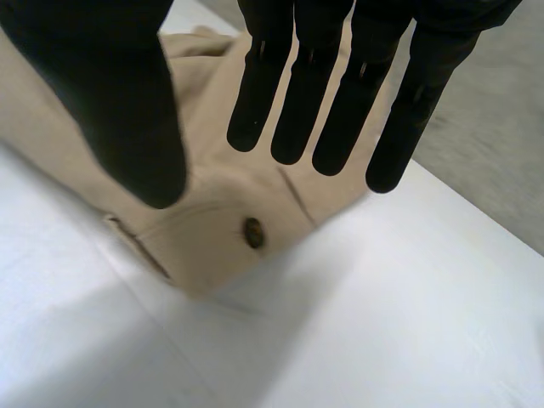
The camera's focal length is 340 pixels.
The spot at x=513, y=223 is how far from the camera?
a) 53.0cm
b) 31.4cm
a) 53.0cm
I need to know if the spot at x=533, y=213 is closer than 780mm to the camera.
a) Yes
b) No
a) Yes
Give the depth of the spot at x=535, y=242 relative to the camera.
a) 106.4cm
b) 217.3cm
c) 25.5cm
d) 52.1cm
d) 52.1cm
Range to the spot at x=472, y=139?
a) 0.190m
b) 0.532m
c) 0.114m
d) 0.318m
b) 0.532m
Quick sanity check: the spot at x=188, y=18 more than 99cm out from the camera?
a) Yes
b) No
b) No
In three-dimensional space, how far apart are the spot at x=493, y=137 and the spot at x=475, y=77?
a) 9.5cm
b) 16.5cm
a) 9.5cm
